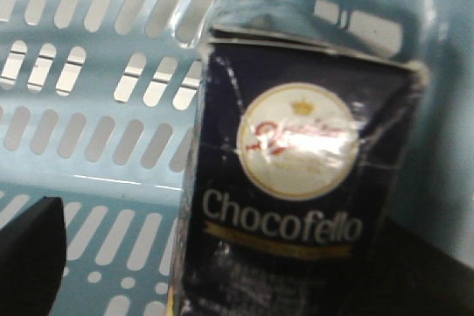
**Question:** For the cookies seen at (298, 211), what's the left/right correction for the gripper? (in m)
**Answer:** Right 0.019 metres.

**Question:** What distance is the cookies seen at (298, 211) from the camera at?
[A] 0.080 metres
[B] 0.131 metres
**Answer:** [A]

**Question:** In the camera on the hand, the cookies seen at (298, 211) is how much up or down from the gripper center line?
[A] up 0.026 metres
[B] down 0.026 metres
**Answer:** [A]

